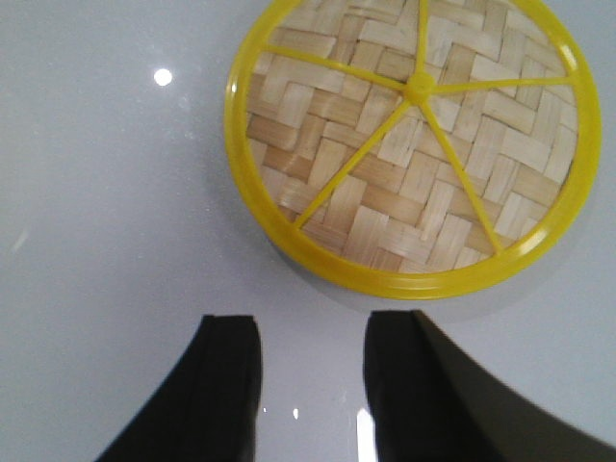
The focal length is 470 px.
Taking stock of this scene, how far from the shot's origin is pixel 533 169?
0.26m

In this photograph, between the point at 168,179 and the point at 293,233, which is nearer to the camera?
the point at 293,233

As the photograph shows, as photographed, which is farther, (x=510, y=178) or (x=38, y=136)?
(x=38, y=136)

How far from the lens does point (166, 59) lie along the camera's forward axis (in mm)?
310

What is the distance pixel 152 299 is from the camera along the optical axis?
0.918 ft

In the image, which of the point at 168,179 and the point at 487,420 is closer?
the point at 487,420

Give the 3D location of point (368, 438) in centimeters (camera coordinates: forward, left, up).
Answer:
(26.3, -3.5, -12.0)

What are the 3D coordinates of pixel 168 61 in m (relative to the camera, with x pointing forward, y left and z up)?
(0.310, 0.088, 0.103)

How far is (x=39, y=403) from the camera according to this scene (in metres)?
0.27

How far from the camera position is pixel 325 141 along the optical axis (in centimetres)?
26.3

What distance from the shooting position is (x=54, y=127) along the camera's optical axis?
11.88 inches

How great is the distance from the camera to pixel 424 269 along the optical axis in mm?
259

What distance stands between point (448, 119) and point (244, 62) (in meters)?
0.12

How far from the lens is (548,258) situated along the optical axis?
28.2 cm

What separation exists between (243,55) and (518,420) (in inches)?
10.29

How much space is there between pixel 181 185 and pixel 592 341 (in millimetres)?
257

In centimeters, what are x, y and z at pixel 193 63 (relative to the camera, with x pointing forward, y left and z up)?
(30.9, 7.2, 10.2)

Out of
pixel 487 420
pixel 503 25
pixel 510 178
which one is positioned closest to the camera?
pixel 487 420

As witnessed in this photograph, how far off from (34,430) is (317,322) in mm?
169

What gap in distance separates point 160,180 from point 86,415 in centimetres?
14.0

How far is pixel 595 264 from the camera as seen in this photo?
0.28m

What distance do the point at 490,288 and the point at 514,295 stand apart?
0.046ft

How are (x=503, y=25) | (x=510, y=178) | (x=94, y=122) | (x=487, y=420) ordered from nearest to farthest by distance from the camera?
(x=487, y=420)
(x=510, y=178)
(x=503, y=25)
(x=94, y=122)
